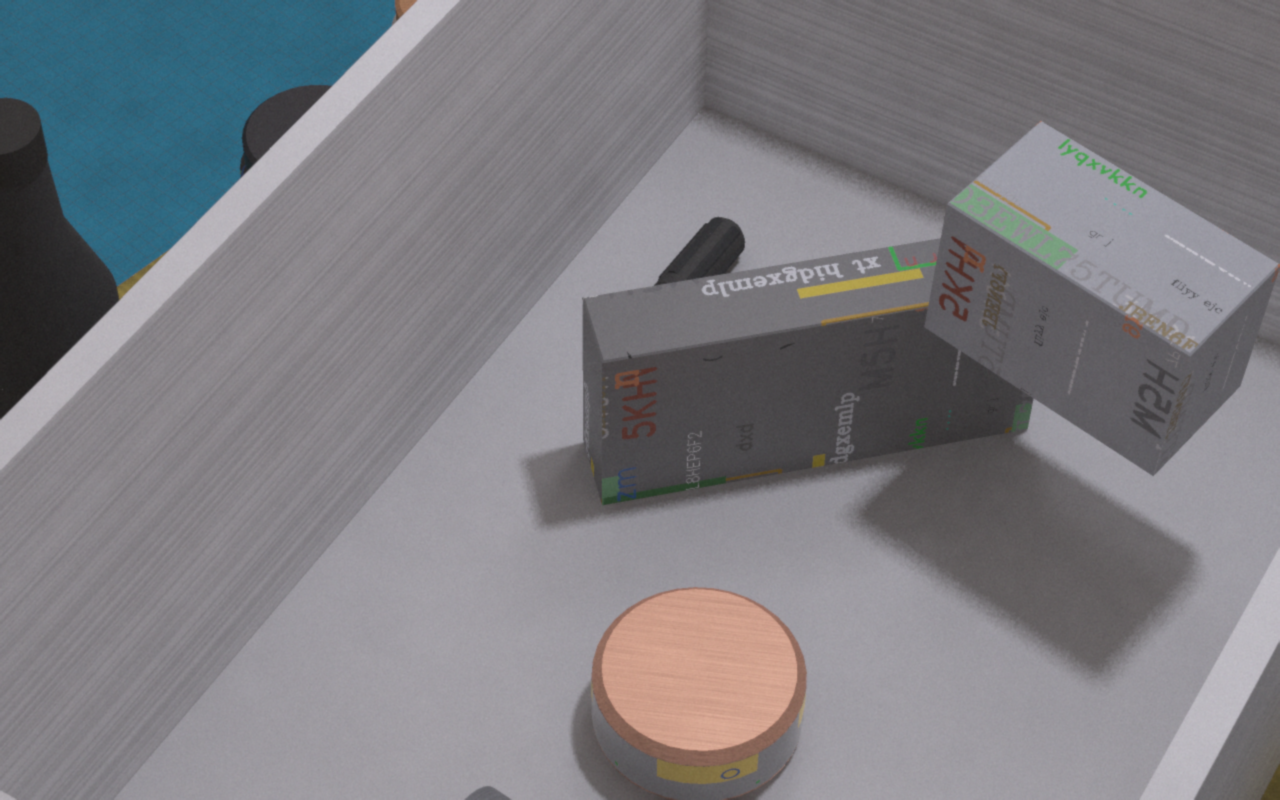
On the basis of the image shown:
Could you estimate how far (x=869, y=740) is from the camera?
42.05 inches

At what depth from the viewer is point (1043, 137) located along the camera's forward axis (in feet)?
3.453

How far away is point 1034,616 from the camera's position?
1.109m

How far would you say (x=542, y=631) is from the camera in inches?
43.35

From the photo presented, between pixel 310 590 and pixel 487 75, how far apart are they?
0.227 meters

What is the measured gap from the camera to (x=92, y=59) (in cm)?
269.0

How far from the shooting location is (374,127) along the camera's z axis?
101.0cm

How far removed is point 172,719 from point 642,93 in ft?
1.210

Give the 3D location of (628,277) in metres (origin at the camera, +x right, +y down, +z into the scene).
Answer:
(-0.005, -0.057, 1.232)

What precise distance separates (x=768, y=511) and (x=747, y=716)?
0.440 feet

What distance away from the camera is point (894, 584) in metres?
1.119

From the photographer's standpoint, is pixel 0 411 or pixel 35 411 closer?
pixel 35 411

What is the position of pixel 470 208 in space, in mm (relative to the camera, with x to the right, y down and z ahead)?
(-71, -80, 1116)

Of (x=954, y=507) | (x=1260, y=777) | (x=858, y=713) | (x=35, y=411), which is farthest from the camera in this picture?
(x=954, y=507)

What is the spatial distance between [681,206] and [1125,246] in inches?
11.74

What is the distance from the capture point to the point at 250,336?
38.98 inches
